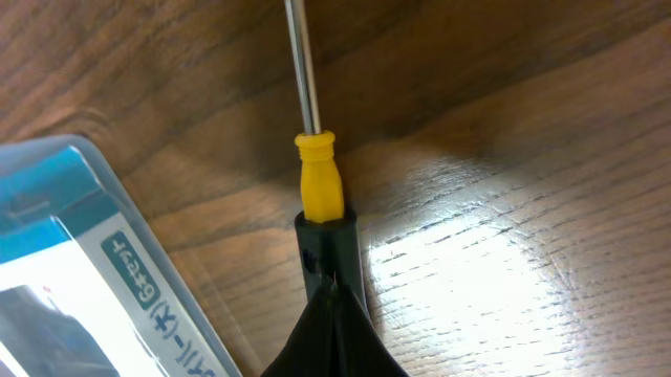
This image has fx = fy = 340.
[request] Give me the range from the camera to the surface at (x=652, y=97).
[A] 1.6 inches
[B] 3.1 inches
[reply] [B]
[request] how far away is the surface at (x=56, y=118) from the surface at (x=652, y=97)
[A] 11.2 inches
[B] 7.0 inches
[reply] [B]
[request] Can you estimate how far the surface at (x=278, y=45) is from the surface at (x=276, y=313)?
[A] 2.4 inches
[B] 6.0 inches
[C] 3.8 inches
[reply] [C]
